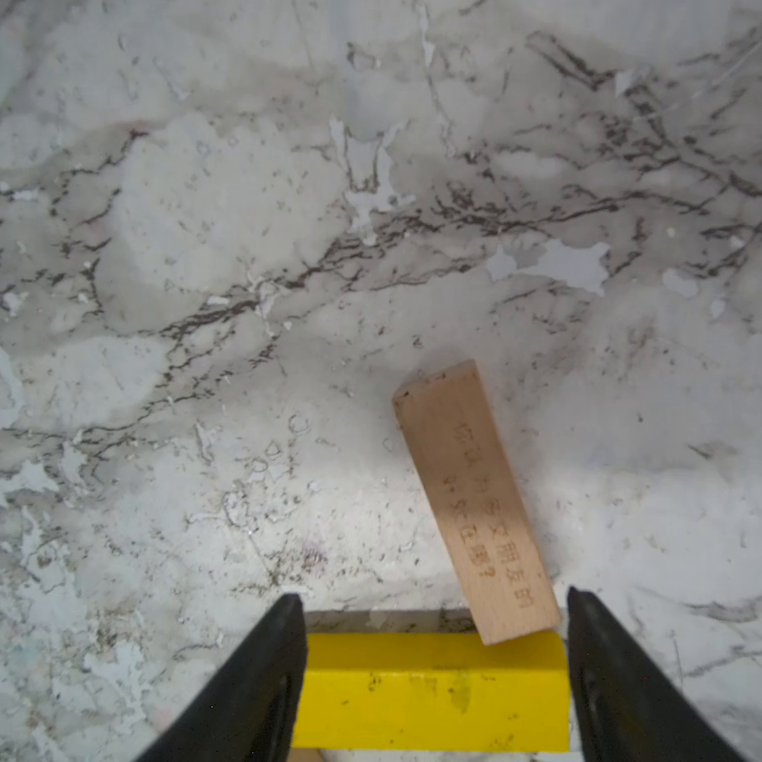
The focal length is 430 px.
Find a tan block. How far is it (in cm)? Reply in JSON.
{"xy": [481, 502], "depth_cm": 11.8}
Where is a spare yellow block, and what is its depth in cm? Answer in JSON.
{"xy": [432, 694], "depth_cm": 13.2}
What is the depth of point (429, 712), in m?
0.13
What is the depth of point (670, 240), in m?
0.11
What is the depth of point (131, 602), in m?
0.15
